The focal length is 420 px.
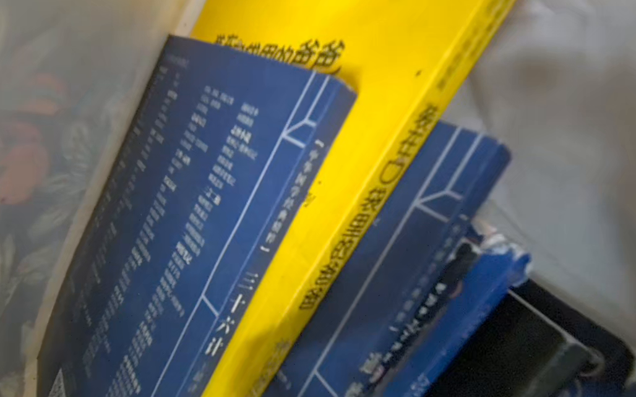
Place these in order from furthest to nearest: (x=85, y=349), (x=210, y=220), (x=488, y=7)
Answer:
1. (x=85, y=349)
2. (x=210, y=220)
3. (x=488, y=7)

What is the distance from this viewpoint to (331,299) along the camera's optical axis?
0.317 feet

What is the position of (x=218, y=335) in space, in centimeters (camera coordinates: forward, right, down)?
(10.3, -2.6, 3.3)

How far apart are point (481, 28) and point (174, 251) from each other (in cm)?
9.4

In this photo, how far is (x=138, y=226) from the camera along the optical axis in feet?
0.457

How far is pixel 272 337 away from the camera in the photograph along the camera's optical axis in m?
0.098

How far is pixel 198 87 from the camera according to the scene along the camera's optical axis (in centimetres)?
13.6

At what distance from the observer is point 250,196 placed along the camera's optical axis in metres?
0.106

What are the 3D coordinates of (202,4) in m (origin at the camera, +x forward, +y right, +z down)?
(0.166, -0.048, -0.073)

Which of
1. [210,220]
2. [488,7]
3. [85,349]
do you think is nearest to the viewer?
[488,7]

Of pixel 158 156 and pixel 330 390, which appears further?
pixel 158 156

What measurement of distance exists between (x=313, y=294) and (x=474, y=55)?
0.058m

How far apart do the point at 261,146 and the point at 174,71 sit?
6.5 centimetres

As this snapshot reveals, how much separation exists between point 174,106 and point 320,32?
62mm

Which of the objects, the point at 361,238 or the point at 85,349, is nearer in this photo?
the point at 361,238

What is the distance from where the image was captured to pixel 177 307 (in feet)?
0.373

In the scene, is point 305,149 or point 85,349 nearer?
point 305,149

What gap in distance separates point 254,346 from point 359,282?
0.098 ft

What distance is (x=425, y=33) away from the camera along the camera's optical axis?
0.310 feet

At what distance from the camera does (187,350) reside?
0.351ft

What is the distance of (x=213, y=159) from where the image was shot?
121mm

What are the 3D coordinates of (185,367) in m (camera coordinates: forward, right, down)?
(0.105, -0.036, 0.042)

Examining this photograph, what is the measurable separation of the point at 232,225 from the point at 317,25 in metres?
0.054
